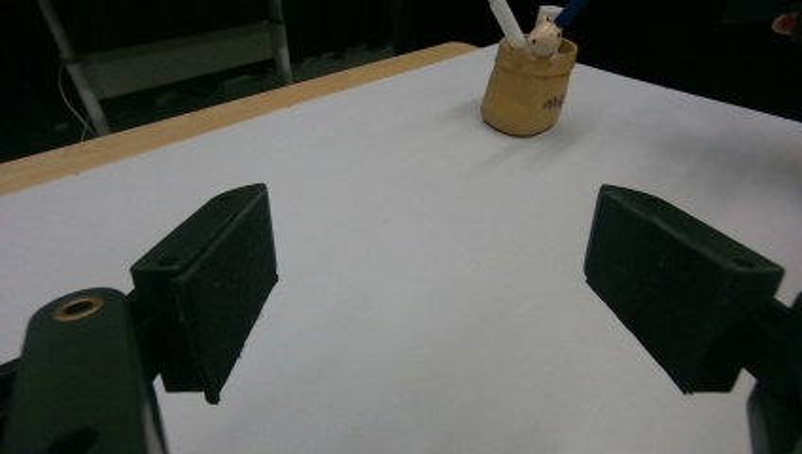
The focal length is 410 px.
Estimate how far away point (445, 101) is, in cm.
46.6
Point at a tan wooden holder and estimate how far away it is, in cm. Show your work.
Position in the image: (526, 84)
Opposite edges: (490, 73), (565, 95)
Size in the image = sqrt((565 - 490)^2 + (95 - 73)^2) = 78 px
Real size ≈ 7.3 cm
Distance from the camera = focal length * real size / size in the image = 410 * 7.3 / 78 = 38.4 cm
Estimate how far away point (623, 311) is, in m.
0.10
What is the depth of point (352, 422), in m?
0.18
